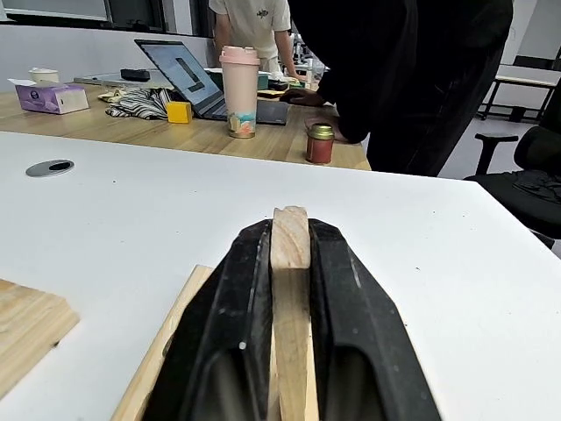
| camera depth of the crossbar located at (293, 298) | 8cm |
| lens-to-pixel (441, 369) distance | 17cm |
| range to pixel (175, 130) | 62cm |
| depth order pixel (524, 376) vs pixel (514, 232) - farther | pixel (514, 232) |
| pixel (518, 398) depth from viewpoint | 16cm |
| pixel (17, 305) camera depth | 17cm |
